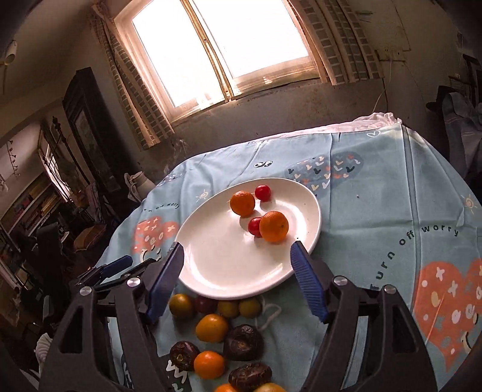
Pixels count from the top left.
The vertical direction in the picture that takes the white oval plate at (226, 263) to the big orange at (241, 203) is up.
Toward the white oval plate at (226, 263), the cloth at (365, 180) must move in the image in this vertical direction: down.
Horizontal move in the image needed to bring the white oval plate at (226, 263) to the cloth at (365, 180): right.
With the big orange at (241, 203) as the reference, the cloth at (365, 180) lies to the right in the picture.
